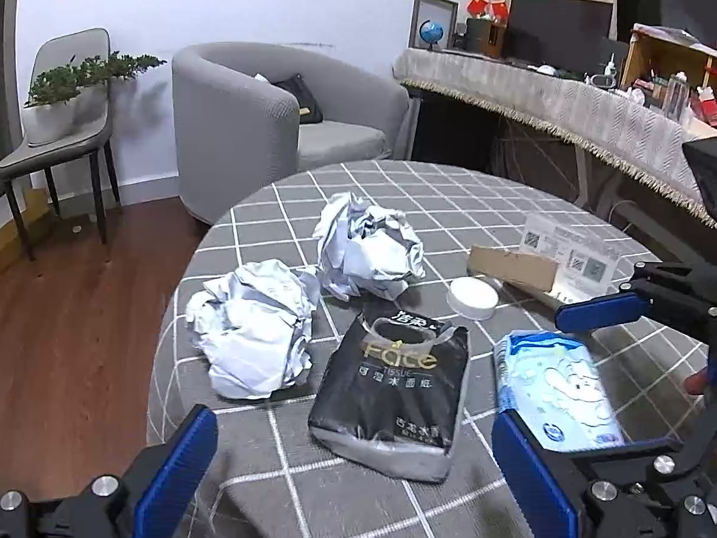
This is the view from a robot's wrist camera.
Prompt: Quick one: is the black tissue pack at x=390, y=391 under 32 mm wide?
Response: nope

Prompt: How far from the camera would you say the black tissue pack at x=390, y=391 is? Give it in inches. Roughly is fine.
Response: Roughly 5 in.

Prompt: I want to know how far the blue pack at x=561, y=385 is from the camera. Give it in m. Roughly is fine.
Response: Somewhere near 0.15 m.

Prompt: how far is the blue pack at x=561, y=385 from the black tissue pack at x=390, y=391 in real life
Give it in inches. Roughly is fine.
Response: Roughly 3 in in a straight line.

